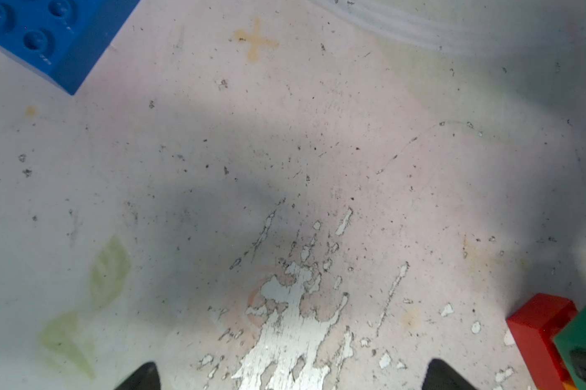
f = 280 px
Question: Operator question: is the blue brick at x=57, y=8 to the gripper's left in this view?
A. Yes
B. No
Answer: A

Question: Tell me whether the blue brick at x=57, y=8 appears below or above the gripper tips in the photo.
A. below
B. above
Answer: B

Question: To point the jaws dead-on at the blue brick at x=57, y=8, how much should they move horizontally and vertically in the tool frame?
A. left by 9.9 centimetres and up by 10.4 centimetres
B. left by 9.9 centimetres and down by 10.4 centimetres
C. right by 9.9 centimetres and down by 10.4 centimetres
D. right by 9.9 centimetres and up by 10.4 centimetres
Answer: A

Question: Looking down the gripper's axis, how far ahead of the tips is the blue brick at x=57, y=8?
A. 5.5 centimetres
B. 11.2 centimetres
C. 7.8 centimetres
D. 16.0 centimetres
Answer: C

